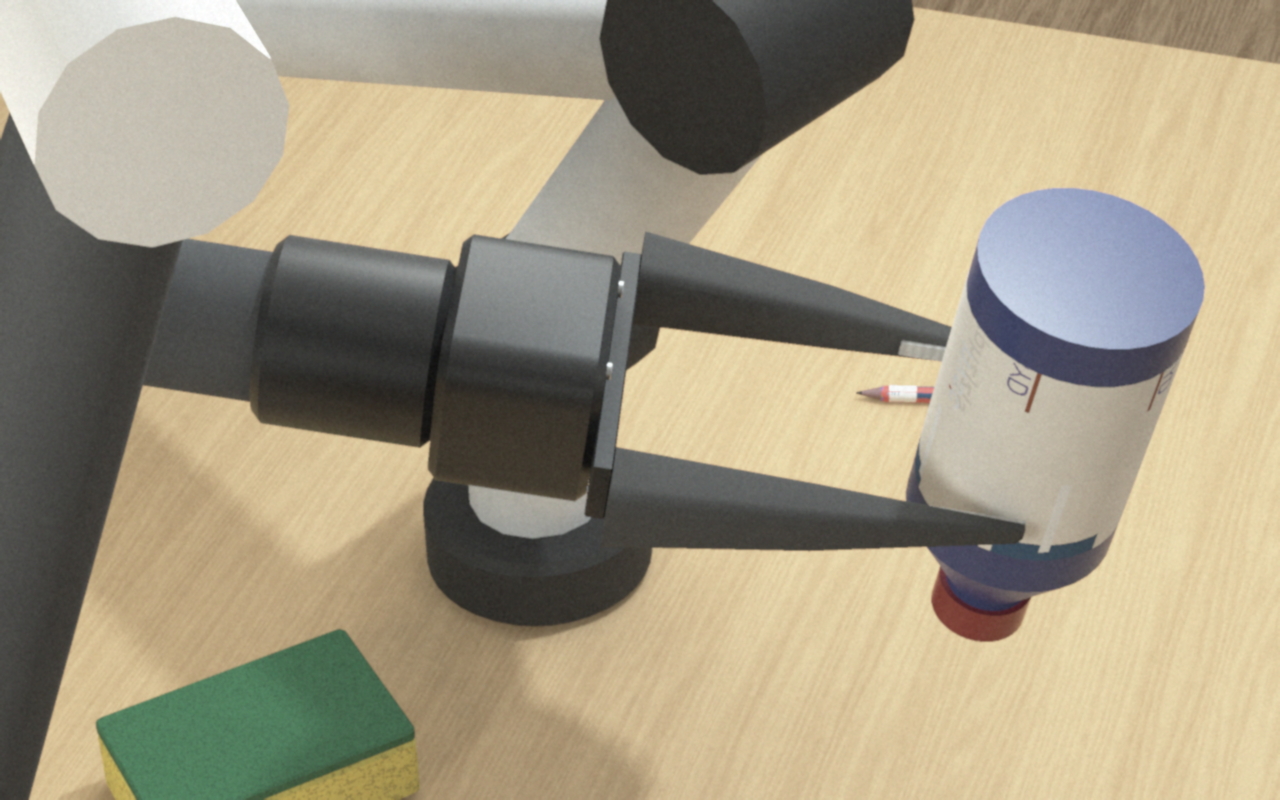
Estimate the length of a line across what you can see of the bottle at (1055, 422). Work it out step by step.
Actual span ~ 6.3 cm
Edges: (937, 379), (1144, 455)
Span in pixels = sqrt((1144 - 937)**2 + (455 - 379)**2) = 221 px
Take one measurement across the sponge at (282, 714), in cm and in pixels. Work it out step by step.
Actual span ~ 11.6 cm
Edges: (108, 714), (405, 714)
Span in pixels = 405 - 108 = 297 px
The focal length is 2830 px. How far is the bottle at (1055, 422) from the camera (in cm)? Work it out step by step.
Distance from the camera = focal length * actual span / span in pixels = 2830 * 6.3 / 221 = 80.7 cm
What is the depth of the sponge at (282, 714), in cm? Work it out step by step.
Distance from the camera = focal length * actual span / span in pixels = 2830 * 11.6 / 297 = 110.5 cm
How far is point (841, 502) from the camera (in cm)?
80.2
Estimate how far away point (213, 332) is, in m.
0.81
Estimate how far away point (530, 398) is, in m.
0.80
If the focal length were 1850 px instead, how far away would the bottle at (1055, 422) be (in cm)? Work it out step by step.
Distance from the camera = focal length * actual span / span in pixels = 1850 * 6.3 / 221 = 52.7 cm
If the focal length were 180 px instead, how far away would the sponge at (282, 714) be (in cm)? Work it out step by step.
Distance from the camera = focal length * actual span / span in pixels = 180 * 11.6 / 297 = 7.0 cm
